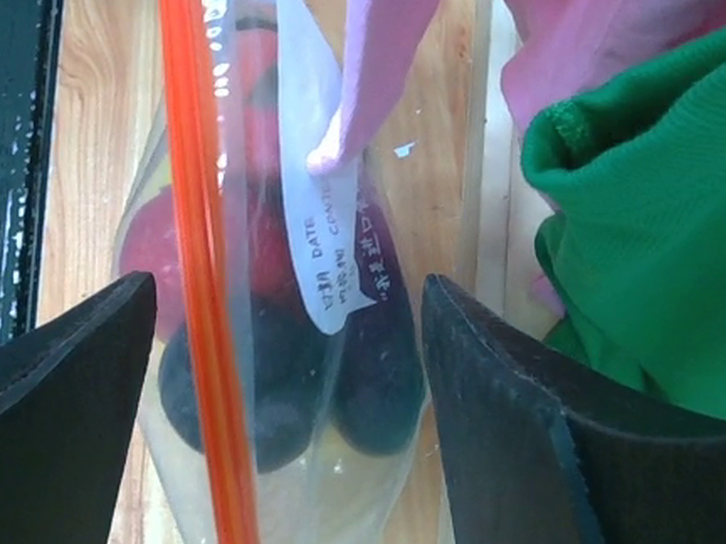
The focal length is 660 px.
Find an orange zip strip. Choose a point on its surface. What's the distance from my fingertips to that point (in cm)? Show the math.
Where the fingertips would meet: at (286, 291), depth ≈ 14.9 cm
Orange zip strip: at (187, 57), depth ≈ 16.4 cm
Ahead = object depth − fingertip depth = 16.4 − 14.9 = 1.5 cm
Right of the fingertips ≈ -2.5 cm
Down from the fingertips ≈ -5.7 cm
Straight-line distance = √(ahead² + right² + down²) = √(1.5² + (-2.5)² + (-5.7)²) = 6.4 cm
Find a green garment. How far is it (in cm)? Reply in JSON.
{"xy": [698, 251], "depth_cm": 16.4}
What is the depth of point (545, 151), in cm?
14.5
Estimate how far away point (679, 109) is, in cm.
10.6
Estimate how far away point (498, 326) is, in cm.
11.1
